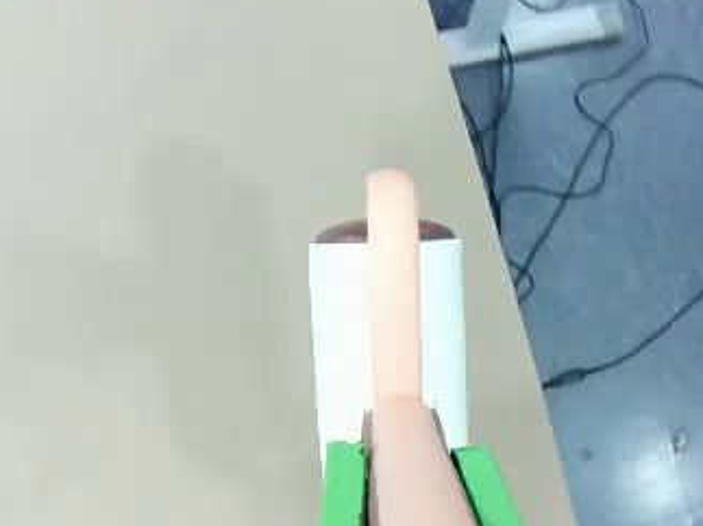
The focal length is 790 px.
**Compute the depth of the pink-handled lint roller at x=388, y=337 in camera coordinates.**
It's about 0.168 m away.

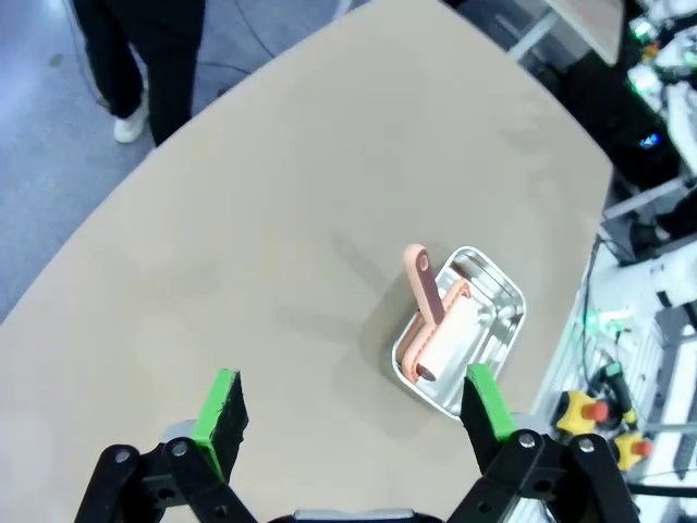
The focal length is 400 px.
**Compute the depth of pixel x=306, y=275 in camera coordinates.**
It's about 0.446 m away.

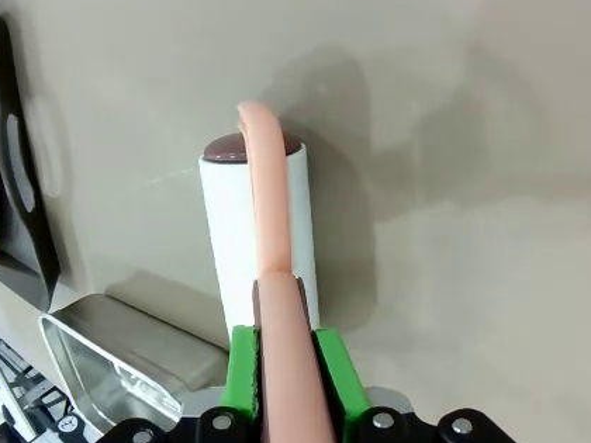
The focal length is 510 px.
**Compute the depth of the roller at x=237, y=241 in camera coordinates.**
It's about 0.192 m away.

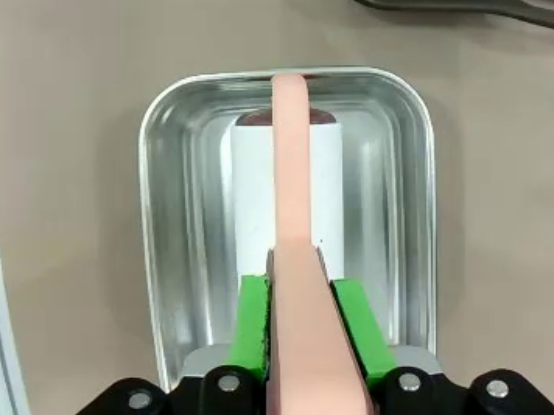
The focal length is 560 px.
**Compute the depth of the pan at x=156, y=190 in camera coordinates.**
It's about 0.252 m away.

